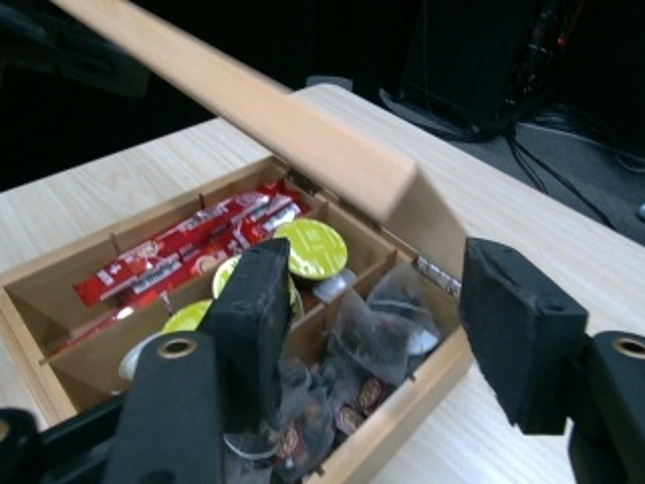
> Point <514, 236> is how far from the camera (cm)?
44.0 centimeters
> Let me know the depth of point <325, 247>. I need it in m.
0.309 meters
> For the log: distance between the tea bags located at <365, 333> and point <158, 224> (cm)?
17.1 centimeters
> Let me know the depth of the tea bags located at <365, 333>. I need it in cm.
25.9 centimeters
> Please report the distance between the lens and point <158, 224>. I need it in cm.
32.2 centimeters
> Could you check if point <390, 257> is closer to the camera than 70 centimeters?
yes
